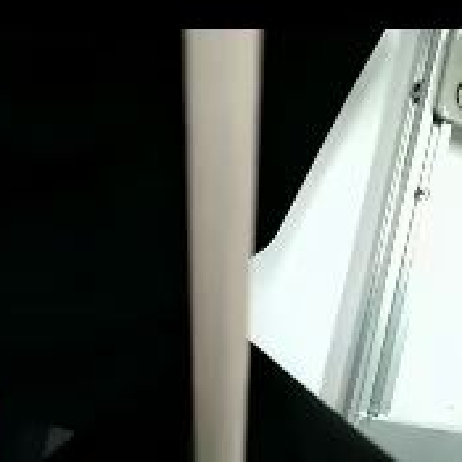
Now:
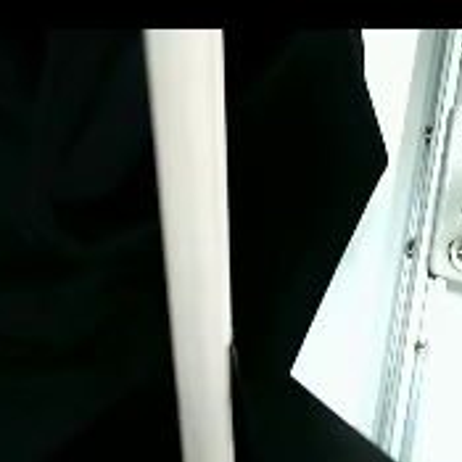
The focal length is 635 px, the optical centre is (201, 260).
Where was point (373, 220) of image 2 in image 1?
[380, 60]
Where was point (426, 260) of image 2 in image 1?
[433, 101]
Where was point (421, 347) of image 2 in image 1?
[421, 193]
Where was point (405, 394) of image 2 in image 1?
[401, 242]
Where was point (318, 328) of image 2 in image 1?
[317, 171]
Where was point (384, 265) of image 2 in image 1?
[388, 109]
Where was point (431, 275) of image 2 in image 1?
[437, 120]
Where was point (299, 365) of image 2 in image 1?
[296, 208]
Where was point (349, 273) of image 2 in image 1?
[352, 115]
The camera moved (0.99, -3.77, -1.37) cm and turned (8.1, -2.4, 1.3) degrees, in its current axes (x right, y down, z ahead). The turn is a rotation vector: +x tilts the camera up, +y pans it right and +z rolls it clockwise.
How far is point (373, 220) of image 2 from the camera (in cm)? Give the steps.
In image 1: (380, 60)
Lens distortion: small
Corrected for the turn = (380, 60) rotated by (-8.1, 2.4, -1.3) degrees = (399, 149)
Shift in y = 149 - 220 = -71 px
Pixels from centre = 149 - 260 = -111 px
Depth = (focal length × move down - pixels from centre × move ahead) / shift = (635 × (-3.77) - (-111) × (-1.37)) / (-71) = (-2393.95 - 152.07) / (-71) = -2546.02 / (-71) = 35.9 cm
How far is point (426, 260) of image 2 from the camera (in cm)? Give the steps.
In image 1: (433, 101)
Lens distortion: small
Corrected for the turn = (433, 101) rotated by (-8.1, 2.4, -1.3) degrees = (455, 187)
Shift in y = 187 - 260 = -73 px
Pixels from centre = 187 - 260 = -73 px
Depth = (focal length × move down - pixels from centre × move ahead) / shift = (635 × (-3.77) - (-73) × (-1.37)) / (-73) = (-2393.95 - 100.01) / (-73) = -2493.96 / (-73) = 34.2 cm
